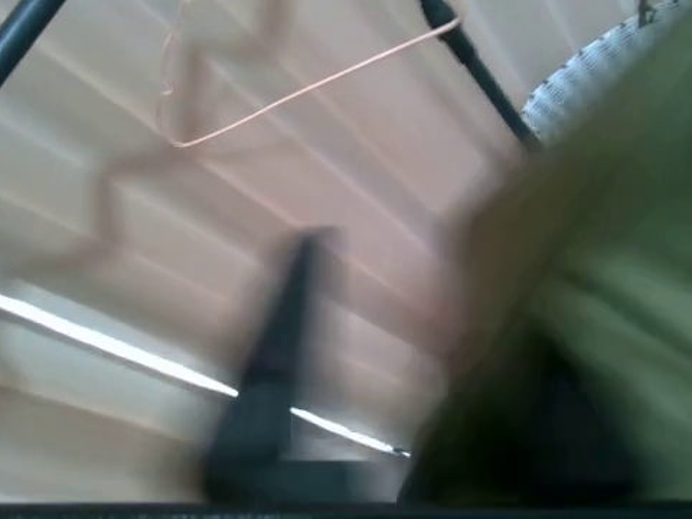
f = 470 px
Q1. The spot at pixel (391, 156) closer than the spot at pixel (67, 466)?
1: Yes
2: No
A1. 2

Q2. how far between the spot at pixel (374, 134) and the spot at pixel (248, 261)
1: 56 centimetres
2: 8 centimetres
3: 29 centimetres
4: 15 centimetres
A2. 3

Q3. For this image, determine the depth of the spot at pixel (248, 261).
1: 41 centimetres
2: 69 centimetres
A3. 2

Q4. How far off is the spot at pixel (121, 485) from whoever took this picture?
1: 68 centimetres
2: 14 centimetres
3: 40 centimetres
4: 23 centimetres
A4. 1

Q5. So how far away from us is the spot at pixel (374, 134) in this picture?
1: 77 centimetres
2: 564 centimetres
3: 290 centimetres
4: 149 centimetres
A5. 1

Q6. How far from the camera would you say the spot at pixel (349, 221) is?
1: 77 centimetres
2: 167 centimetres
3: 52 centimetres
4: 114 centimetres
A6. 1

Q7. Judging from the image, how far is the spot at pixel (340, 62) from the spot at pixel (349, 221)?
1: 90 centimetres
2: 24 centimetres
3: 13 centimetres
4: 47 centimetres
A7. 2

